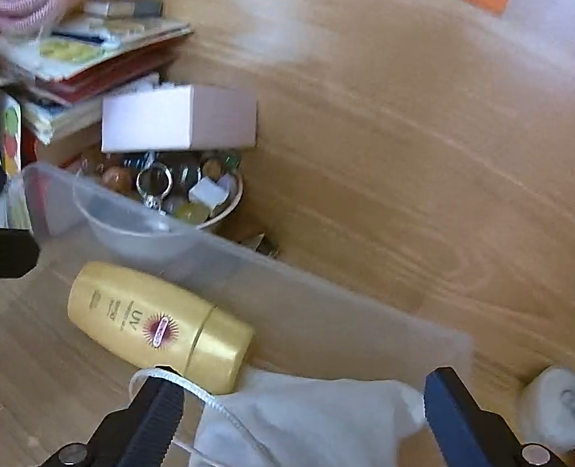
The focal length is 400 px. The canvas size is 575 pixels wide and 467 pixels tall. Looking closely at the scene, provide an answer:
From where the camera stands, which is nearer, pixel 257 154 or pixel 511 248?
pixel 511 248

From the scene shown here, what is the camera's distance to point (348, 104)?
0.229 metres

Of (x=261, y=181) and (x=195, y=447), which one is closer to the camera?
(x=195, y=447)

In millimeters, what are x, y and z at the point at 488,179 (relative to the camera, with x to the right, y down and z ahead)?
(116, -34, 211)

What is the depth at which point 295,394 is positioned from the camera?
158mm

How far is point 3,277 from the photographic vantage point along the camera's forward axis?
11.4 cm

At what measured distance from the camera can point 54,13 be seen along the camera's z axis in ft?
0.603

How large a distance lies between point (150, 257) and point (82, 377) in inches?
3.05

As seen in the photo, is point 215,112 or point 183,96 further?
point 215,112

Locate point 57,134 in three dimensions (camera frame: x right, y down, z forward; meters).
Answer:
(-0.135, -0.061, 0.203)

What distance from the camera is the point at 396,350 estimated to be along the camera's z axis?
180 millimetres

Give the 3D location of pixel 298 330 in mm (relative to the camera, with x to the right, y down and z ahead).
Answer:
(5, 48, 195)

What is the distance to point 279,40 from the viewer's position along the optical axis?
22.6cm

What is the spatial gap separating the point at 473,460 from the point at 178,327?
0.497 feet

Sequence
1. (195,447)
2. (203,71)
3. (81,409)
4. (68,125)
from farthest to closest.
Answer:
(203,71), (68,125), (81,409), (195,447)

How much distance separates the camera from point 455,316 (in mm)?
262

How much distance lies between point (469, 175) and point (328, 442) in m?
0.166

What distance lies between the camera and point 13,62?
173 mm

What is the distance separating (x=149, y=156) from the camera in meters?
0.230

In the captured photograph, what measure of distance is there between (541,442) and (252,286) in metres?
0.220

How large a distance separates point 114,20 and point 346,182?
185 millimetres

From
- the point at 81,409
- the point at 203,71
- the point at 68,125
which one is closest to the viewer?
the point at 81,409

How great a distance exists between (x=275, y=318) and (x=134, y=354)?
76 millimetres
